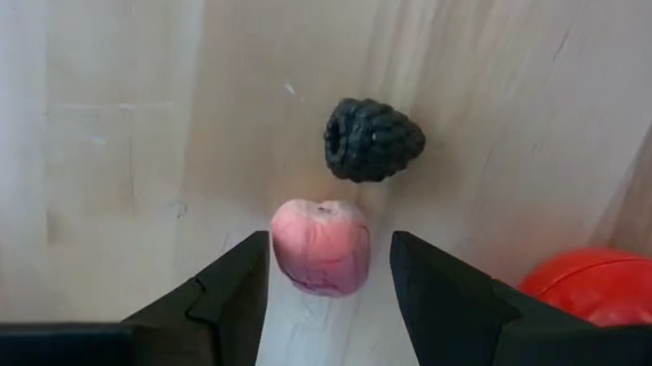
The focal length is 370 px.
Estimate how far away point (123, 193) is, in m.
0.124
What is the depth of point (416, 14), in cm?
10.2
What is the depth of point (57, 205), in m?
0.126
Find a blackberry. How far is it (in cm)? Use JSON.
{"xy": [373, 140], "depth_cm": 9.8}
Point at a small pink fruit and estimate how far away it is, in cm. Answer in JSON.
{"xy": [322, 246], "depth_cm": 10.5}
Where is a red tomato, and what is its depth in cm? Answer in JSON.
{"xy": [595, 284], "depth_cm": 10.4}
